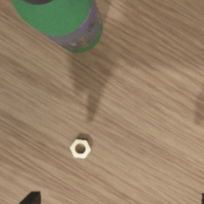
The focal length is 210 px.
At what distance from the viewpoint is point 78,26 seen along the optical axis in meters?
0.14

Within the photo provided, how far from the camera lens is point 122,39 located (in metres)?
0.19

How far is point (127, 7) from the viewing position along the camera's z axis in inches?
7.50

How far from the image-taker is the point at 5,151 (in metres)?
0.21

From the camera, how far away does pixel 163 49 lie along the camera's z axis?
0.19 metres

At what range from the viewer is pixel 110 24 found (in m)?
0.19
